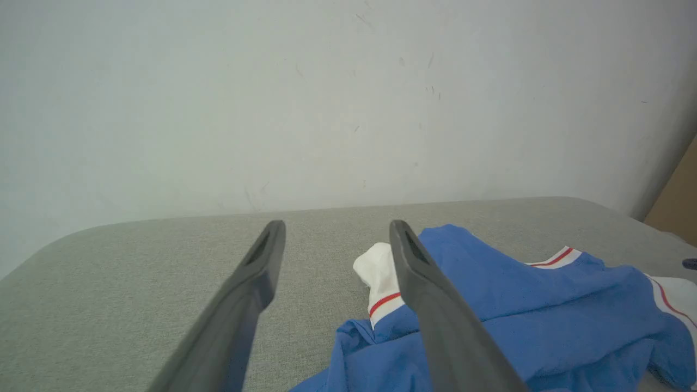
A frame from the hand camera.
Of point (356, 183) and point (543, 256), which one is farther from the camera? Point (356, 183)
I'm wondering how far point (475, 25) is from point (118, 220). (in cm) 83.4 centimetres
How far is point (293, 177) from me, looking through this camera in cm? 58.5 centimetres
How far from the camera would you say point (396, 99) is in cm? 55.2 centimetres
